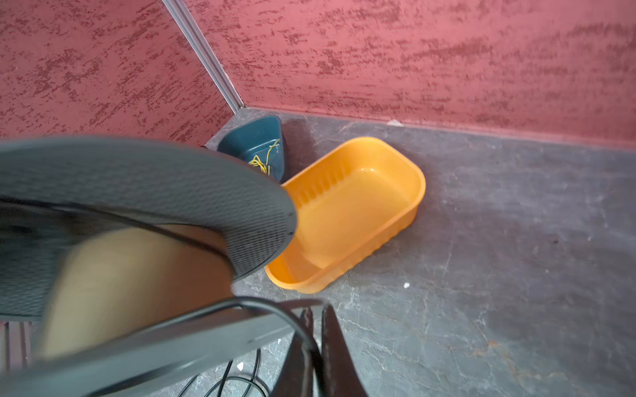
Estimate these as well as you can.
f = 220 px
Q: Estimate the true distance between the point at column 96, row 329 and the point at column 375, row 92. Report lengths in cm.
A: approx. 50 centimetres
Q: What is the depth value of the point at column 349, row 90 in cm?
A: approx. 50 centimetres
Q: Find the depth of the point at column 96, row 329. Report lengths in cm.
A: approx. 9 centimetres
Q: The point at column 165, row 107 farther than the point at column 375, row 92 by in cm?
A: approx. 18 centimetres
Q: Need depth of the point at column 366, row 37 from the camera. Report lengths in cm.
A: approx. 40 centimetres
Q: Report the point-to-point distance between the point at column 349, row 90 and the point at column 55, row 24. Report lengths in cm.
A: approx. 62 centimetres
